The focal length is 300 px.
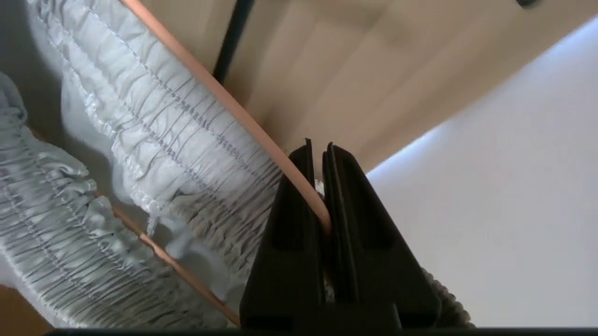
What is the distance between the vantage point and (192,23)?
2.059 ft

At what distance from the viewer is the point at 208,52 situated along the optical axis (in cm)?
70.7

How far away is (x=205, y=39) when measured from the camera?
672 mm

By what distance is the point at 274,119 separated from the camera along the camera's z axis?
983mm
